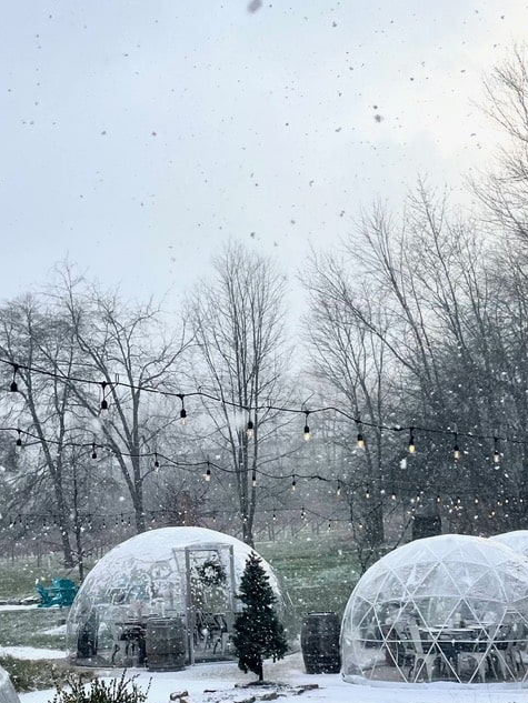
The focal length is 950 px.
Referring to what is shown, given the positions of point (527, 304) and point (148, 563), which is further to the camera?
point (527, 304)

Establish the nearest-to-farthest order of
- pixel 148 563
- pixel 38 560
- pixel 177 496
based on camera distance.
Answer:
pixel 148 563, pixel 177 496, pixel 38 560

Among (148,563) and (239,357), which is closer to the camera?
(148,563)

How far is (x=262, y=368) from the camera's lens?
29.0m

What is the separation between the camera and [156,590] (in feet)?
55.5

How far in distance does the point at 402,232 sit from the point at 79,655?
18437 mm

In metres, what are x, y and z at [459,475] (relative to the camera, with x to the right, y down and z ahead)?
(5.82, 3.75, 28.53)

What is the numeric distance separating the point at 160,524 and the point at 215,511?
2678 millimetres

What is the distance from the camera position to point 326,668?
1511cm

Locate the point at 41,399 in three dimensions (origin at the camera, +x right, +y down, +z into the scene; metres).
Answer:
(-6.44, 1.40, 27.37)

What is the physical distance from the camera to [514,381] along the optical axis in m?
29.9

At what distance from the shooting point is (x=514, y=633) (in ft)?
44.9

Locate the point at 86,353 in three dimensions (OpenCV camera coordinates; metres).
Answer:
(-5.35, 0.09, 28.60)

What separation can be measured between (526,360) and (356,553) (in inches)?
319

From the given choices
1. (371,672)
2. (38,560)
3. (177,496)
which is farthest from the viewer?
(38,560)

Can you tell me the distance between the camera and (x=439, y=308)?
30.8m

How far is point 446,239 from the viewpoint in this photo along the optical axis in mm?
30856

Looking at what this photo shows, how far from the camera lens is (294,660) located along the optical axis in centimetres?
1685

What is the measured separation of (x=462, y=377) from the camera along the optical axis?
99.4 feet

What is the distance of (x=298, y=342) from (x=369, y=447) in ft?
12.7

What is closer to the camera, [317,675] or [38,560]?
[317,675]

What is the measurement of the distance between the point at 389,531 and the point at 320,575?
3.85 metres

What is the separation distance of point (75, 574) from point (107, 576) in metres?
10.6
